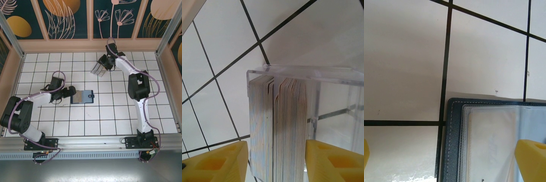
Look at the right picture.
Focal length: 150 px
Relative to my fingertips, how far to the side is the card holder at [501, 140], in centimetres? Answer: right: 5.5
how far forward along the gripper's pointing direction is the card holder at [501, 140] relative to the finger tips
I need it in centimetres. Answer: 3.4
